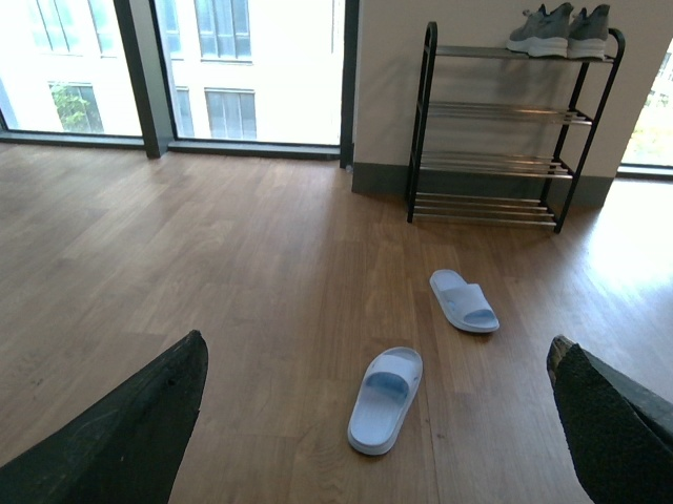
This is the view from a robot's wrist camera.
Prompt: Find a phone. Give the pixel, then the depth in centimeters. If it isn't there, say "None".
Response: None

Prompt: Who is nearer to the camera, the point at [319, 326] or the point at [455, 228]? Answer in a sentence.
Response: Pretty sure it's the point at [319, 326].

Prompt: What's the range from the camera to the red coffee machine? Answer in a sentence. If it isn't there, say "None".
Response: None

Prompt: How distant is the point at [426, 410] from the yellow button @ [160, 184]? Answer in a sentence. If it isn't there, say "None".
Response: None

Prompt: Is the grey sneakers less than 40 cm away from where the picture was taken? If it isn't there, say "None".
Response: no

